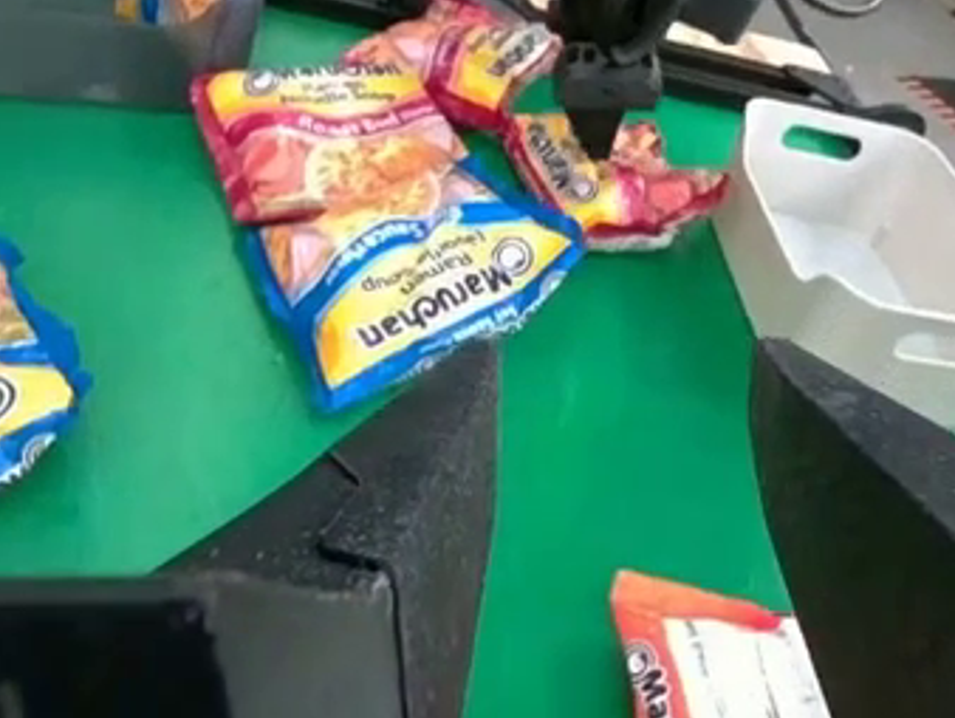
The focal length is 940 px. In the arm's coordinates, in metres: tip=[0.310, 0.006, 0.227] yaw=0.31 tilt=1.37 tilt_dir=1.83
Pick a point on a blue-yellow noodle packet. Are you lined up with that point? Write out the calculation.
Blue-yellow noodle packet: at (411, 275)
Spot straight below the gripper: below the image
Offset right in the image ≈ -0.033 m
Offset up in the image ≈ 0.263 m
Image right, in the arm's axes = (cos(yaw), sin(yaw)) = (cos(0.31), sin(0.31)) = (0.952, 0.305)
Image up, in the arm's axes = (-sin(yaw), cos(yaw)) = (-0.305, 0.952)
Move = offset right · image right + offset up · image up = -0.033 · (0.952, 0.305) + 0.263 · (-0.305, 0.952) = (-0.112, 0.240) m
Goal = tip + move = (0.310, 0.006) + (-0.112, 0.240) = (0.198, 0.246) m
Length of the move = √((-0.112)² + 0.240²) = 0.265 m
Lined up (within 0.02 m)? 0.265 ≥ 0.02, so no
